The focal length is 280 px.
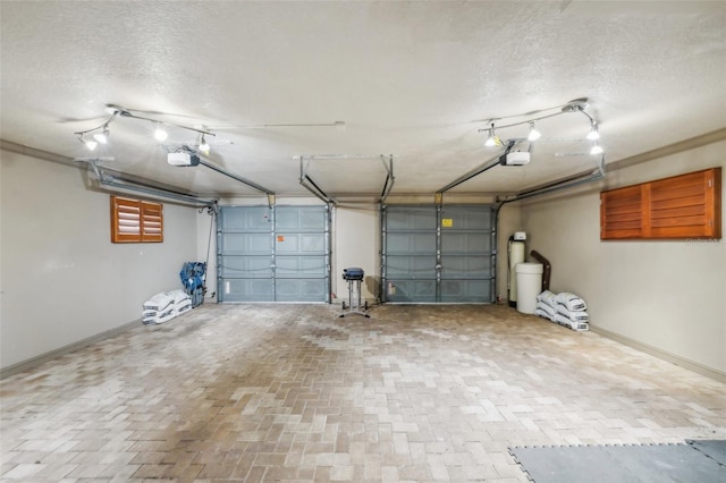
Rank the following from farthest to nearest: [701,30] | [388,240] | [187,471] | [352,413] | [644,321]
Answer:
[388,240] → [644,321] → [352,413] → [187,471] → [701,30]

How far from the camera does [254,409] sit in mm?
2605

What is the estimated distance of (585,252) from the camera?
5.02 metres

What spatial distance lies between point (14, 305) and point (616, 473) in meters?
6.21

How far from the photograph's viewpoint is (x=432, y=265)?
7082mm

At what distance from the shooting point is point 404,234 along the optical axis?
7.12 meters

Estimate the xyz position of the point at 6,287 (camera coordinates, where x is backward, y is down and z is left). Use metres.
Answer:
(-3.29, 0.55, 4.26)

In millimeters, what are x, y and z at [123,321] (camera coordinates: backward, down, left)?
(-4914, 1427, 4281)

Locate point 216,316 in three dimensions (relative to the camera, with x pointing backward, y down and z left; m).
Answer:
(-5.88, 1.61, 3.14)

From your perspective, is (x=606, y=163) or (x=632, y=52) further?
(x=606, y=163)

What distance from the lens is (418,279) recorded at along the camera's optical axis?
7090 millimetres

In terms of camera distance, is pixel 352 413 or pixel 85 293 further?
pixel 85 293

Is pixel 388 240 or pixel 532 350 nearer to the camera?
pixel 532 350

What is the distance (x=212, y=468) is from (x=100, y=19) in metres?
2.83

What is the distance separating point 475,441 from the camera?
2184 mm

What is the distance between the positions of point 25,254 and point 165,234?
2580 millimetres

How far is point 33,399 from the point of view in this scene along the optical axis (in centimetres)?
277

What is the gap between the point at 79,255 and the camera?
13.8 feet

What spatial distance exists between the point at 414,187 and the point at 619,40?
4.71 metres

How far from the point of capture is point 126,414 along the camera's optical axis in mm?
2553

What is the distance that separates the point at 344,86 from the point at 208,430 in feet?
9.90

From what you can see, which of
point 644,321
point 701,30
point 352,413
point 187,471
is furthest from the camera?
point 644,321

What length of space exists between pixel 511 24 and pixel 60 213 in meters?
5.72
